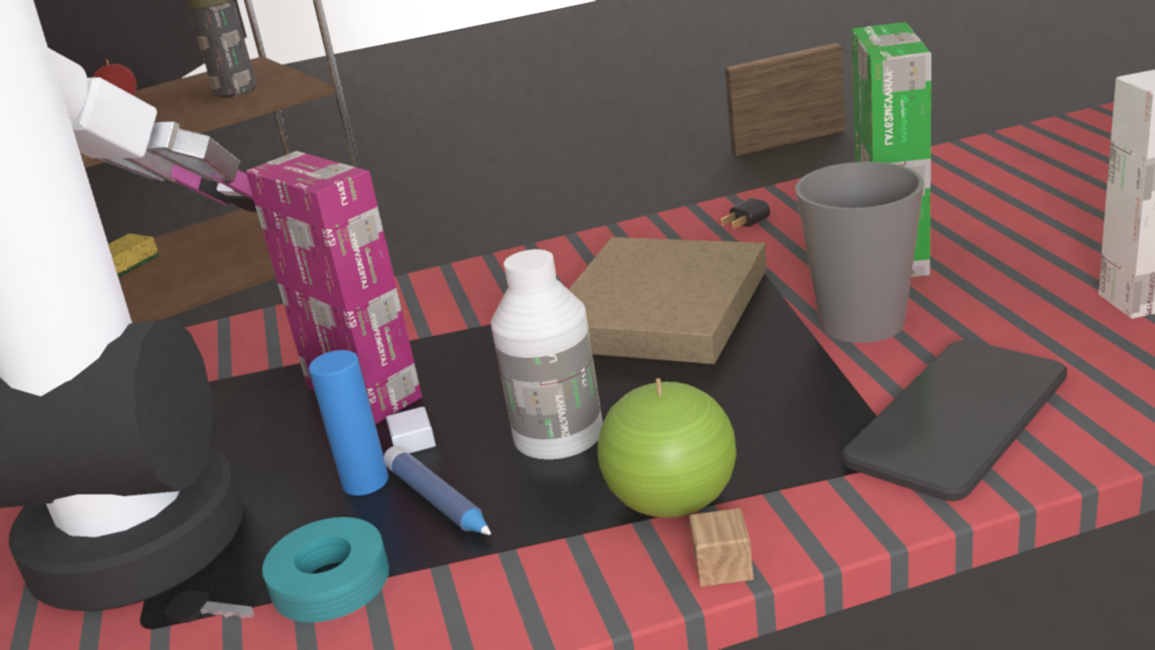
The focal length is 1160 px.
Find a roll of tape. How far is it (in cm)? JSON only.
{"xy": [331, 586], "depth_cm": 62.2}
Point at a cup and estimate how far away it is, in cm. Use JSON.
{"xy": [861, 246], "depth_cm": 76.4}
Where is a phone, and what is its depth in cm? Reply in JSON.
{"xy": [955, 419], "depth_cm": 69.8}
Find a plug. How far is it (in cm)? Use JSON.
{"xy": [747, 213], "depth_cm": 99.9}
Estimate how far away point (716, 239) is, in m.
0.993
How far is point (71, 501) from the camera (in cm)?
65.6
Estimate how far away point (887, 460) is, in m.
0.671
